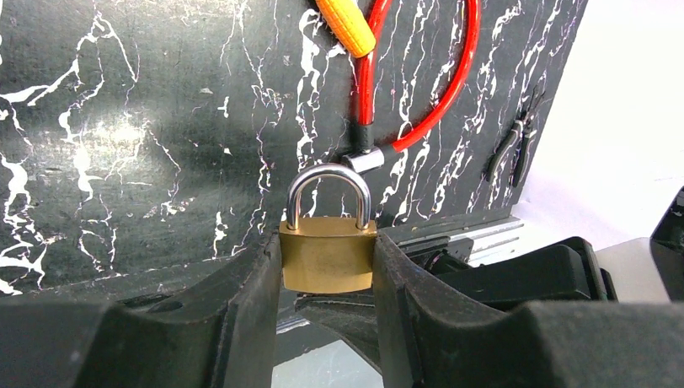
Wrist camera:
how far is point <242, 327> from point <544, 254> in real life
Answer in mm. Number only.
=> 133
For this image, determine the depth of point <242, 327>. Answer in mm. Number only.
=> 74
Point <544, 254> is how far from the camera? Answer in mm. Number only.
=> 155
